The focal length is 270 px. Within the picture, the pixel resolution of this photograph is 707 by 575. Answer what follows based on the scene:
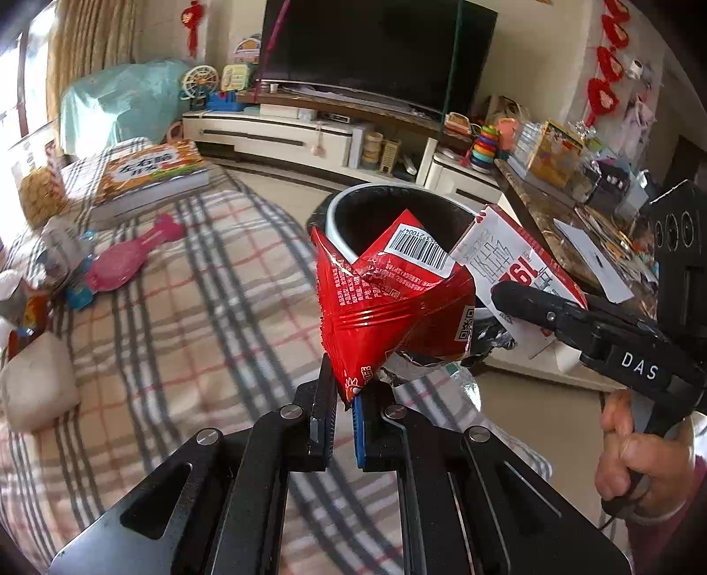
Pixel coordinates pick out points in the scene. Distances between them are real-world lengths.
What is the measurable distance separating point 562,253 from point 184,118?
2.007 meters

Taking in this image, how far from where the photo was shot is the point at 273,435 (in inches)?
2.71

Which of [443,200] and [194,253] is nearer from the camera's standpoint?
[194,253]

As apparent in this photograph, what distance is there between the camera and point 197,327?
0.563 feet

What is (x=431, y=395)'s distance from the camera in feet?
0.526

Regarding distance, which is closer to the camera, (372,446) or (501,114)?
(372,446)

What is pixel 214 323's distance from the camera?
177 mm

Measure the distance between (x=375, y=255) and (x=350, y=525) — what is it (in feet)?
0.458

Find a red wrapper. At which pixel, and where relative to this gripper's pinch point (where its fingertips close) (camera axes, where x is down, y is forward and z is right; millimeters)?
[389, 304], offset (-30, -42, 16)

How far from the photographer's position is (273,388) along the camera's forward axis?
0.504 ft

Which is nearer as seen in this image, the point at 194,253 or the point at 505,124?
the point at 194,253

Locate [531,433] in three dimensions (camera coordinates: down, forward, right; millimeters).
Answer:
(418, 575, 562)

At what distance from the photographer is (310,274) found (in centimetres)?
20.2

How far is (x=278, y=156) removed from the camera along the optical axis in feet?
4.426

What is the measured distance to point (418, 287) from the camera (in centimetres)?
9.4

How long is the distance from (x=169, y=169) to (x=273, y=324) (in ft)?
0.885

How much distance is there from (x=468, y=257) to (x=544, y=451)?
82.8 centimetres

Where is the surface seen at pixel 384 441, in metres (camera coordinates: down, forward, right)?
(0.044, 0.071, 0.013)
